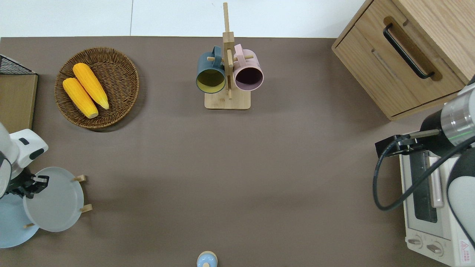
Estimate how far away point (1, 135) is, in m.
0.46
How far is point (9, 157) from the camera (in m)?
0.50
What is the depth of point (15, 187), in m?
0.57
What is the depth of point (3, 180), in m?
0.45
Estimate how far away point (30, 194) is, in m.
0.67
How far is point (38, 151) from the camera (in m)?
0.56
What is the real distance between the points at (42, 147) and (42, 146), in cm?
0.2
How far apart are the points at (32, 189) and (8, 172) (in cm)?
23.4
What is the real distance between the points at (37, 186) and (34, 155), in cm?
11.6
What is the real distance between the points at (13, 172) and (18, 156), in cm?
3.7
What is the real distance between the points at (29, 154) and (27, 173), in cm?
7.3
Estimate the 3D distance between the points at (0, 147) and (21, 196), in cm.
27.8
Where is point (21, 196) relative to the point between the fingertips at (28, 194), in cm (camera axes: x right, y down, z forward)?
0.3, -0.2, -2.4
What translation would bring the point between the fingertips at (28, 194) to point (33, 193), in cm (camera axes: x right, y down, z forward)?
2.6, -0.8, -1.6
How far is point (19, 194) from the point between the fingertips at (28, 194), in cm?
3.5
